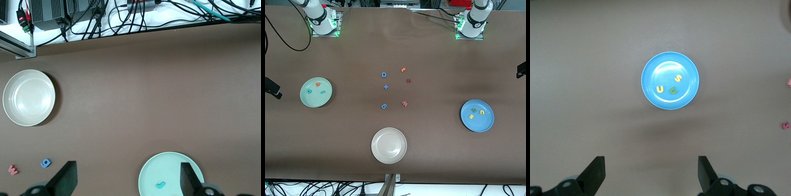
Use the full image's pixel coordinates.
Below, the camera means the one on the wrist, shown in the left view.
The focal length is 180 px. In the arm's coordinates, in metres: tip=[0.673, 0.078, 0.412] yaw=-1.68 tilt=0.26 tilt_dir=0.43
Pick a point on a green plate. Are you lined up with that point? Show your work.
Green plate: pixel (152, 174)
Going straight down, the gripper lands at: (154, 133)
Gap right in the image ≈ -0.010 m
Gap up in the image ≈ -0.131 m
Image right, in the arm's axes = (cos(yaw), sin(yaw)) = (cos(-1.68), sin(-1.68)) = (-0.109, -0.994)
Image up, in the arm's axes = (-sin(yaw), cos(yaw)) = (0.994, -0.109)
Move = gap right × image right + gap up × image up = -0.010 × (-0.109, -0.994) + (-0.131) × (0.994, -0.109) = (-0.129, 0.024) m
New position = tip + move = (0.673, 0.078) + (-0.129, 0.024) = (0.544, 0.102) m
Length of the move = √((-0.129)² + 0.024²) = 0.131 m
Lined up (within 0.02 m)? 0.131 ≥ 0.02, so no
